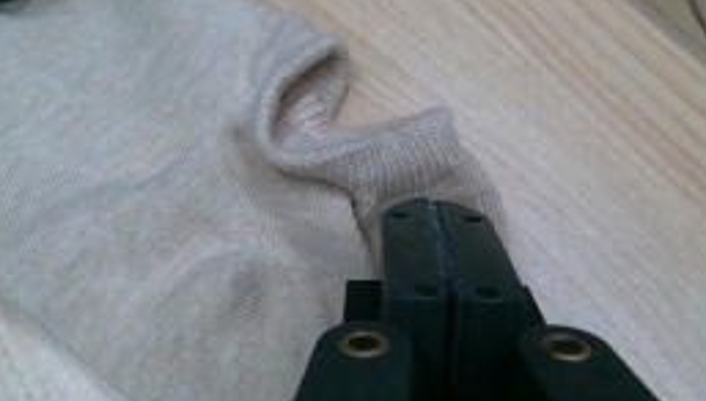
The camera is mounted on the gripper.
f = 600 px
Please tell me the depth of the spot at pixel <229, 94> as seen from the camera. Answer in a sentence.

Looking through the camera, the spot at pixel <229, 94> is about 4.7 in away.

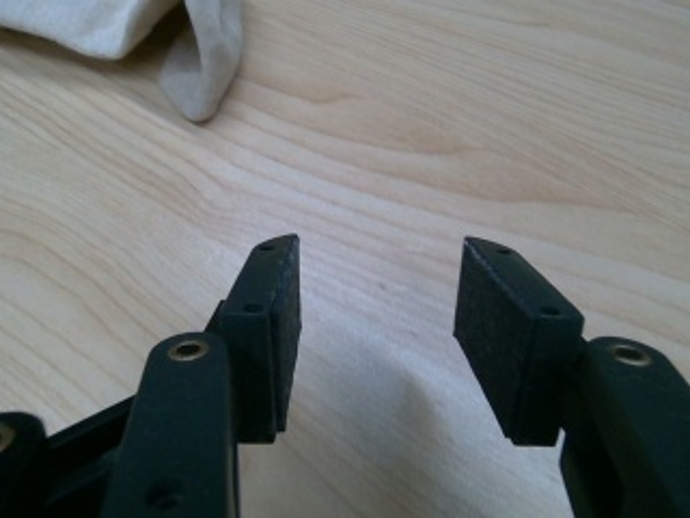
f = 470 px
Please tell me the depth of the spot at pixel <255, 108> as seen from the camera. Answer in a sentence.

Looking through the camera, the spot at pixel <255, 108> is about 7.1 in away.

